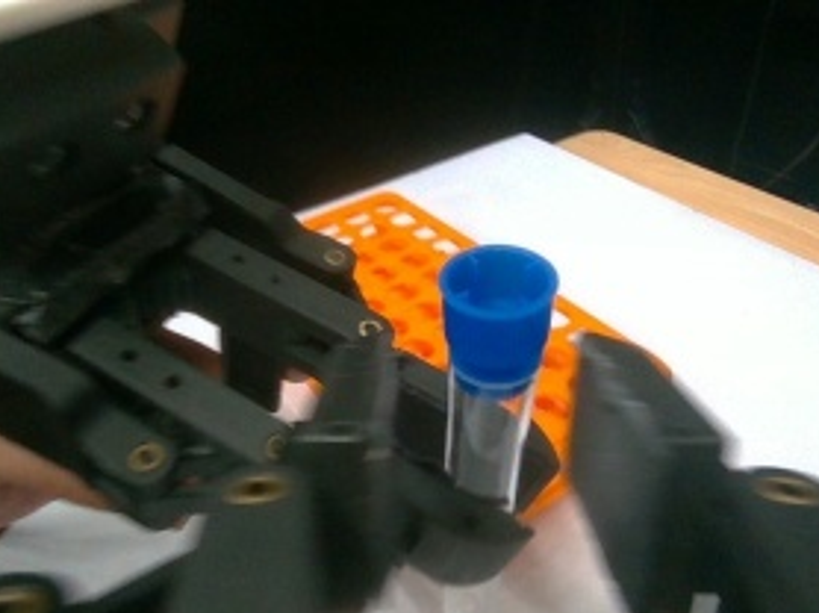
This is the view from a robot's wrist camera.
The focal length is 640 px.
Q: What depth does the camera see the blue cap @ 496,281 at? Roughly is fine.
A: about 9 cm
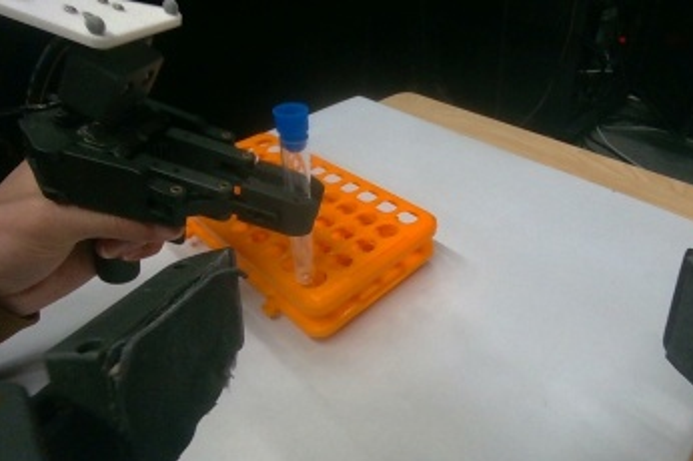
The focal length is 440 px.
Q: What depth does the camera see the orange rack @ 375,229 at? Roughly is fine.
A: about 32 cm
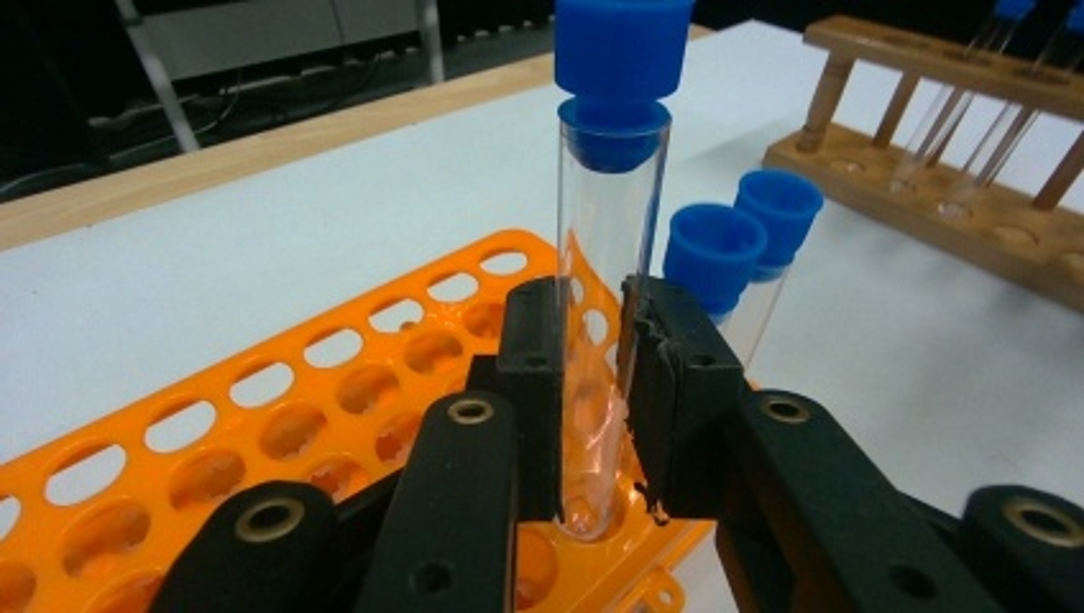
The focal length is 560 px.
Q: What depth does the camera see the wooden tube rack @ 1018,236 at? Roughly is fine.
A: about 28 cm
